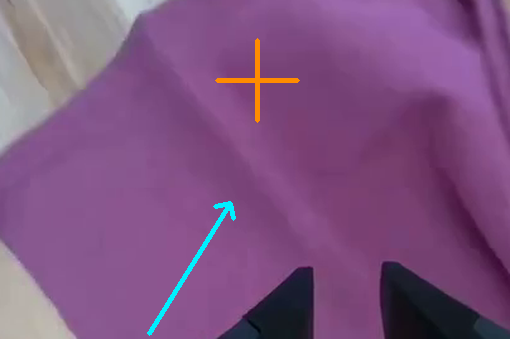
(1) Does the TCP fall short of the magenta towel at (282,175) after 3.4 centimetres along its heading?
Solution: yes
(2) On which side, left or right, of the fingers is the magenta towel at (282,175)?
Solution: left
